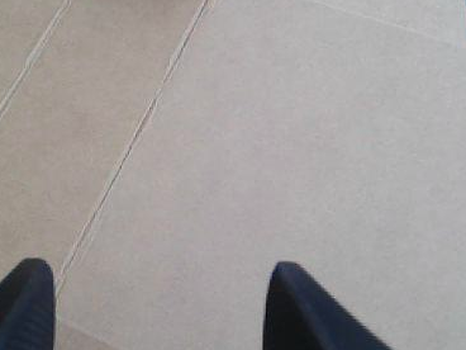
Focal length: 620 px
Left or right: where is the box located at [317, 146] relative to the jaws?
Right, no doubt.
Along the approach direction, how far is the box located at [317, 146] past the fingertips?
Around 27.7 centimeters forward.
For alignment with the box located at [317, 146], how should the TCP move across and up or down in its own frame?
It's 10.5 centimeters right and 7.4 centimeters down.
